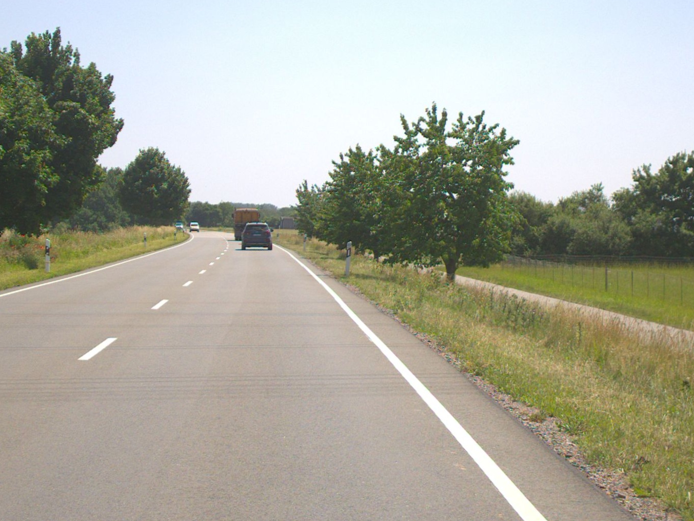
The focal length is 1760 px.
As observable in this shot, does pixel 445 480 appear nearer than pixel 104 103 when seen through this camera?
Yes

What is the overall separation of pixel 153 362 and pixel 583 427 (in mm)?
6931

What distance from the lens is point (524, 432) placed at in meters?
13.0

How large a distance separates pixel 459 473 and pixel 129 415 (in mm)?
3944

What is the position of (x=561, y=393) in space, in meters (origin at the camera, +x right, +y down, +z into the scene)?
(1.96, 1.21, 16.10)

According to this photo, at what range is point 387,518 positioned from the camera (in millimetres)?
9288

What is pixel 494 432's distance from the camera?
13.1 metres

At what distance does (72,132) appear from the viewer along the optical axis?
195ft

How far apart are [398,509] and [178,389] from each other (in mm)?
7002

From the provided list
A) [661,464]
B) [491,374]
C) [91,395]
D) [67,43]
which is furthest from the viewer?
[67,43]

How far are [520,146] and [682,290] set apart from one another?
38.9 ft

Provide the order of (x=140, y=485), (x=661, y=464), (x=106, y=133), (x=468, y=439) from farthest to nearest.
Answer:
1. (x=106, y=133)
2. (x=468, y=439)
3. (x=661, y=464)
4. (x=140, y=485)

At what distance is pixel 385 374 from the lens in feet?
58.7

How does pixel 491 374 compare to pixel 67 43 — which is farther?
pixel 67 43

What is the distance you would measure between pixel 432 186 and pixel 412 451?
42.5m

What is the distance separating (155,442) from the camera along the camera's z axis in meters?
12.2

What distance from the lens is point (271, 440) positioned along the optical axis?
41.0 ft

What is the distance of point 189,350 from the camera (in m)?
21.0

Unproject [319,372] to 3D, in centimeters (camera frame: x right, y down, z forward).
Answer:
(-28, 114, 1804)

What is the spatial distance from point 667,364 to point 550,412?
388 centimetres

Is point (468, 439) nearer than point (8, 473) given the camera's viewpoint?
No

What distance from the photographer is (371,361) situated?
19.5 meters

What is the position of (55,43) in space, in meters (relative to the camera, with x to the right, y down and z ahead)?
(-12.53, -9.27, 75.32)
